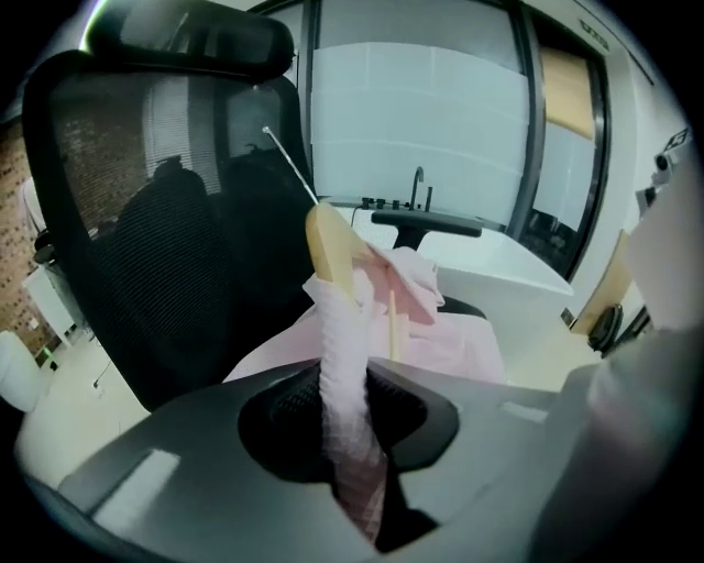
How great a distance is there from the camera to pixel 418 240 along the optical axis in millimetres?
354

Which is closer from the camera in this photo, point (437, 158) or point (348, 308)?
point (348, 308)

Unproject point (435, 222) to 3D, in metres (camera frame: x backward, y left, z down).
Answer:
(-0.309, -0.185, -0.116)

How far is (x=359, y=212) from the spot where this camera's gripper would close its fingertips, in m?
1.052

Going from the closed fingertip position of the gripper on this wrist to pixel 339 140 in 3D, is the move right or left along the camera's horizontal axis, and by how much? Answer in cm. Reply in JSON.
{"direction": "left", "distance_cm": 5.3}

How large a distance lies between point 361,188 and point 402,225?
0.943 meters

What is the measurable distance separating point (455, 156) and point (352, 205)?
0.807 meters

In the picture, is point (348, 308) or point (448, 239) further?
point (448, 239)

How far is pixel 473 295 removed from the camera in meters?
0.435

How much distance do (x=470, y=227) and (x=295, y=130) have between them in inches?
17.08

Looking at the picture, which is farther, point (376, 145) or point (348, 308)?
point (376, 145)

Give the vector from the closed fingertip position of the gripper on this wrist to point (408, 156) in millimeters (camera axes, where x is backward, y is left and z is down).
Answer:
(-803, -408, -863)

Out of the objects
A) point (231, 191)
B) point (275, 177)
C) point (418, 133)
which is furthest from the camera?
point (418, 133)

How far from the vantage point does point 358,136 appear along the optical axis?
36.15 inches

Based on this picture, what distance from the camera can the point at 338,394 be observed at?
0.249 feet

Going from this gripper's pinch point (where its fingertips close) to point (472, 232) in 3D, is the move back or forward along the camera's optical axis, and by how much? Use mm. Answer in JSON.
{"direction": "forward", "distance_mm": 174}

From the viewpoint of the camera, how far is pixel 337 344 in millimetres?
87

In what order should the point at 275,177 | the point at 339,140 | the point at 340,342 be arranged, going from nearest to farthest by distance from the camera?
the point at 340,342
the point at 275,177
the point at 339,140

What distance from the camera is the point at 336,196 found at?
1.192 m

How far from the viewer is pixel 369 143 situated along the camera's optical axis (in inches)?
36.59

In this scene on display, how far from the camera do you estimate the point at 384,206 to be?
104.3cm

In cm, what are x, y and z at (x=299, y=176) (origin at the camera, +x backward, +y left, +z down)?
(-31.5, 9.8, -21.9)

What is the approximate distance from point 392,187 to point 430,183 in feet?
0.883

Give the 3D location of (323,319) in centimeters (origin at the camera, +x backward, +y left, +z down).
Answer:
(-9.3, 1.3, 2.4)

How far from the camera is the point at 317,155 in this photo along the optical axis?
3.439 ft

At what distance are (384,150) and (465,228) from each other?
39.20 inches

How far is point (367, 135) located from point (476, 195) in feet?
2.797
